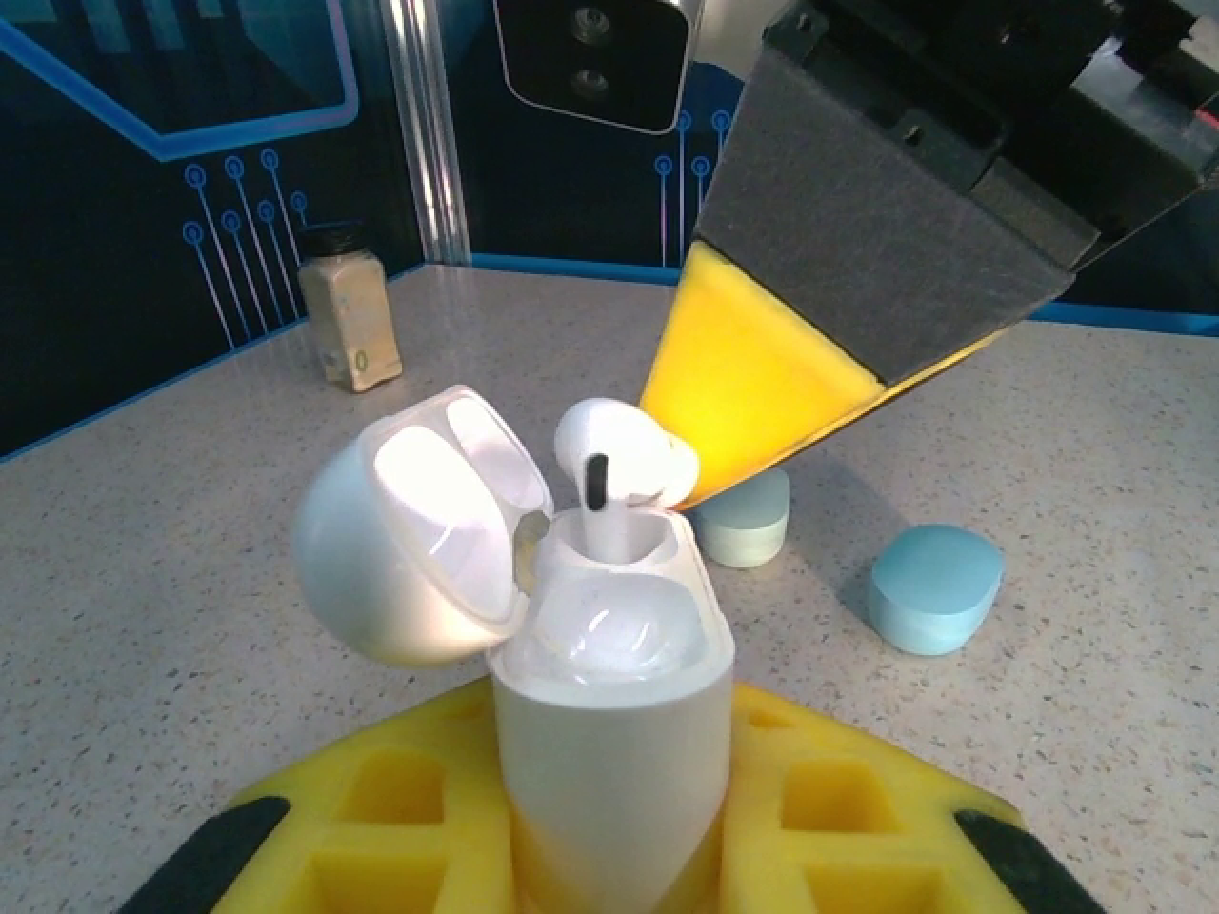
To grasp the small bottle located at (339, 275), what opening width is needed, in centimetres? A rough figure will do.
approximately 5 cm
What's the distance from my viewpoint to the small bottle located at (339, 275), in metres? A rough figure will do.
approximately 0.46 m
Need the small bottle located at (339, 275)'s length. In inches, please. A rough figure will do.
approximately 4 in
